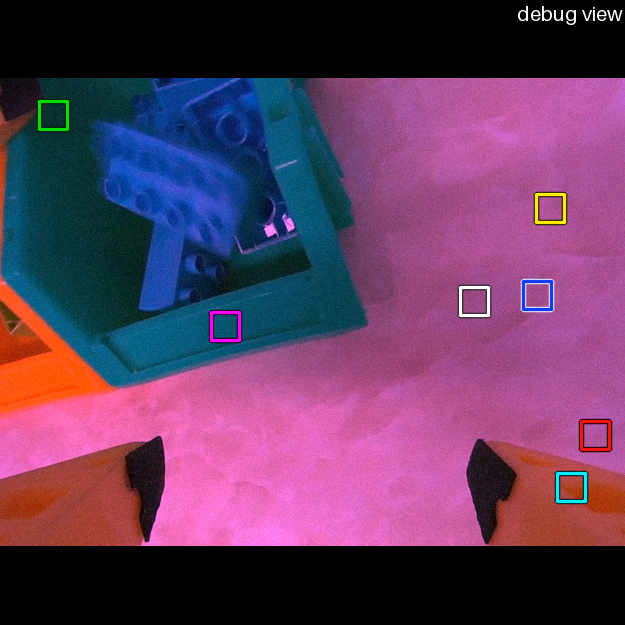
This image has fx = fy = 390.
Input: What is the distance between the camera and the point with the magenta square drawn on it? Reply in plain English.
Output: In camera coordinates, the point with the magenta square drawn on it has a depth of 14.8 cm.
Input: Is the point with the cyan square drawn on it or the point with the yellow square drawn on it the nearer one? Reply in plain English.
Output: When the point with the cyan square drawn on it and the point with the yellow square drawn on it are compared by distance to the camera, the closer is the point with the cyan square drawn on it.
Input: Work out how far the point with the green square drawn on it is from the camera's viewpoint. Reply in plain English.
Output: Seen from the camera, the point with the green square drawn on it lies at a depth of 16.9 cm.
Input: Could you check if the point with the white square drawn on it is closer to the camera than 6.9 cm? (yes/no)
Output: no
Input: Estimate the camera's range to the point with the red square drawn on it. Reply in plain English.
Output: The point with the red square drawn on it appears at a camera distance of 13.2 cm.
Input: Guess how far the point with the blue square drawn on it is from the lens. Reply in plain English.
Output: The camera depth at the point with the blue square drawn on it is 14.7 cm.
